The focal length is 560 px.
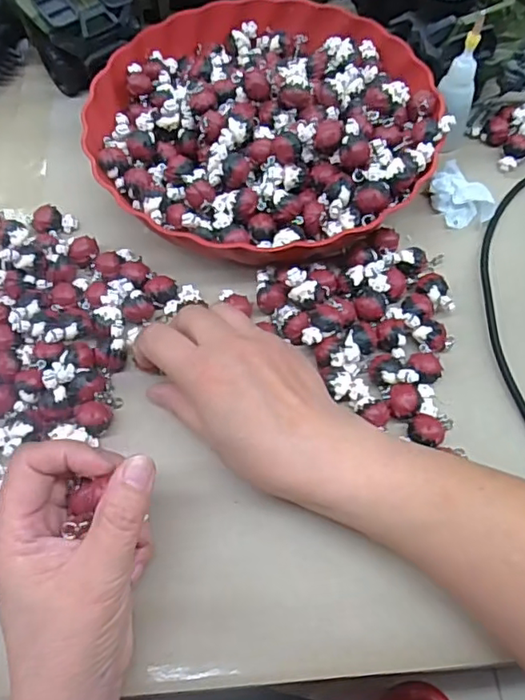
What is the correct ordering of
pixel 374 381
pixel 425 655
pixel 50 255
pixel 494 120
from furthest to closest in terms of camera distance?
pixel 494 120
pixel 50 255
pixel 374 381
pixel 425 655

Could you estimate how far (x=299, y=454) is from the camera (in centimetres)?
26.4

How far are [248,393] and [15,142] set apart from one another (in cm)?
32.0

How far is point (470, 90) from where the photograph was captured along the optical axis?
0.397m

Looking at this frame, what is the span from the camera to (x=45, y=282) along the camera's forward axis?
36.8cm

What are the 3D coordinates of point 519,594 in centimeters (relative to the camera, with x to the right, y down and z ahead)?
(11.0, 10.5, 23.9)

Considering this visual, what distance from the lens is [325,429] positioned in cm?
27.3

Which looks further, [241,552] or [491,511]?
[241,552]

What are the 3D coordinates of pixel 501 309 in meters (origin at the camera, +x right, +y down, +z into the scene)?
(0.150, -0.026, 0.350)

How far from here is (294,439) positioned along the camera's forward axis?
26.6 cm

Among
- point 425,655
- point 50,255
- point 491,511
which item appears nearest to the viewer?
point 491,511

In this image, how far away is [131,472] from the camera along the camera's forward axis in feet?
0.797

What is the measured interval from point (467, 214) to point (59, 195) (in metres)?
0.301

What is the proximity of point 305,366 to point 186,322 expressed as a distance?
6.9 centimetres

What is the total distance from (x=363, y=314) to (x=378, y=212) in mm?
64

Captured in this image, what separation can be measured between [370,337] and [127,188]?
0.189 metres

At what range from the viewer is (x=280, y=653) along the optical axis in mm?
278

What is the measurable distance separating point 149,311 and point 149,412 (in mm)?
64

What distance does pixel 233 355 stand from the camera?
0.281m

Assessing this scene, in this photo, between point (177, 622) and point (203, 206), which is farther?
point (203, 206)

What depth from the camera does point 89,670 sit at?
229mm

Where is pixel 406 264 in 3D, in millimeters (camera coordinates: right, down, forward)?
(95, -56, 365)
